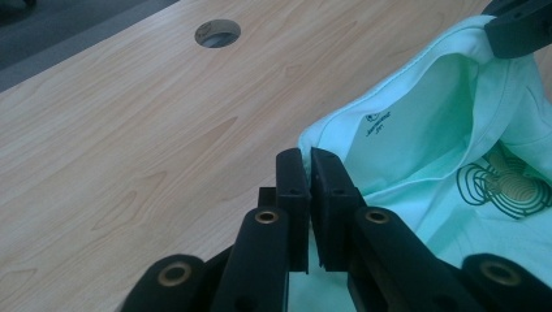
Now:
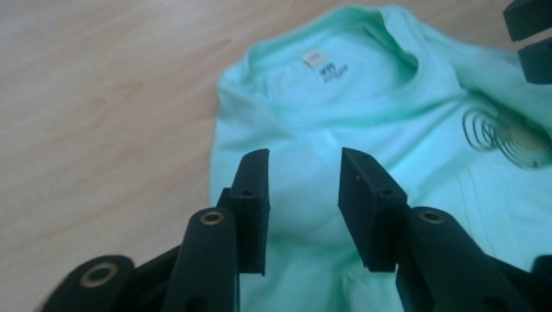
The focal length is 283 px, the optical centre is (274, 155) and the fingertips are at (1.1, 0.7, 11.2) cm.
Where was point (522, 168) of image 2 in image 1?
[513, 218]
